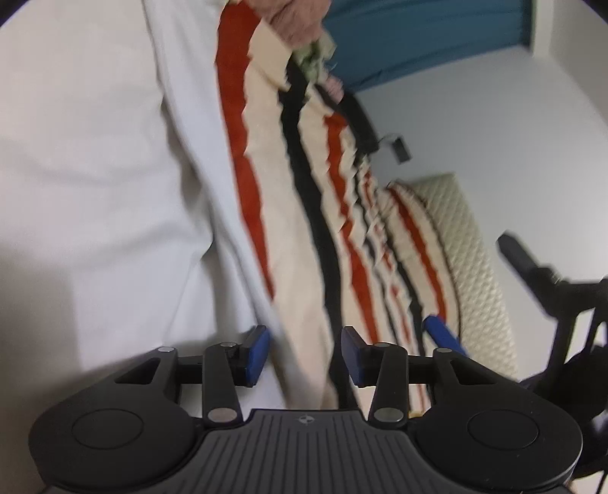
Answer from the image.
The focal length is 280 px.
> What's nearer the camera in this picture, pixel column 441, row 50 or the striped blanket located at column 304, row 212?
The striped blanket located at column 304, row 212
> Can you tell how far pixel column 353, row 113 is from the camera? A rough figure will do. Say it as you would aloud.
One hundred sixty-six centimetres
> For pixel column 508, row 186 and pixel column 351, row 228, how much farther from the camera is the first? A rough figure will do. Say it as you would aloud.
Sixty-eight centimetres
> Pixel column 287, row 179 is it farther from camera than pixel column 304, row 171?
No
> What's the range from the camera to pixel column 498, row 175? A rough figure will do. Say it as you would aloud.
One hundred thirty centimetres
